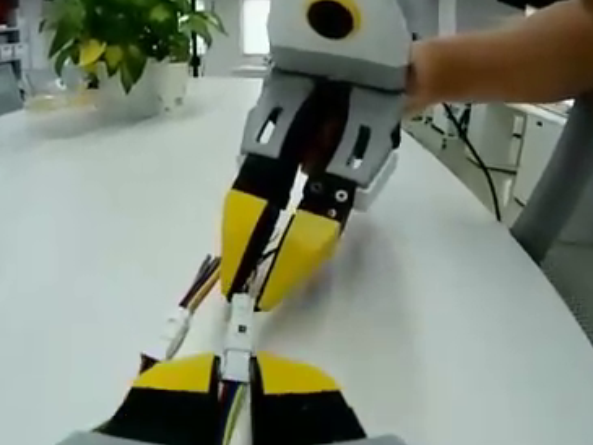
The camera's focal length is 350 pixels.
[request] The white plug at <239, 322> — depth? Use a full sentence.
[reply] From where the picture was taken, the white plug at <239, 322> is about 135 mm away.
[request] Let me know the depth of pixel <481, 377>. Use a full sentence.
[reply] The distance between the lens and pixel <481, 377> is 142 mm.
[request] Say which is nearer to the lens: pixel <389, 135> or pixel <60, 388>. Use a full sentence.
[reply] Measured from the camera, the closer of pixel <389, 135> and pixel <60, 388> is pixel <60, 388>.
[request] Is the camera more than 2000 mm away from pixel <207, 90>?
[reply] Nope
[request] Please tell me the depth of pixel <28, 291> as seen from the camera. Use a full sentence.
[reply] Pixel <28, 291> lies at roughly 159 mm from the camera.
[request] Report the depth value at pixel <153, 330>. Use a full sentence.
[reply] The z-distance from the camera to pixel <153, 330> is 156 mm.
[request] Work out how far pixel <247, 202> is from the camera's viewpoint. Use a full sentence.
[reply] From the viewpoint of this photo, pixel <247, 202> is 169 mm away.
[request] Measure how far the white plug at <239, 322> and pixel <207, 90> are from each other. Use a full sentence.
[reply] Taking depth into account, the white plug at <239, 322> and pixel <207, 90> are 1143 mm apart.
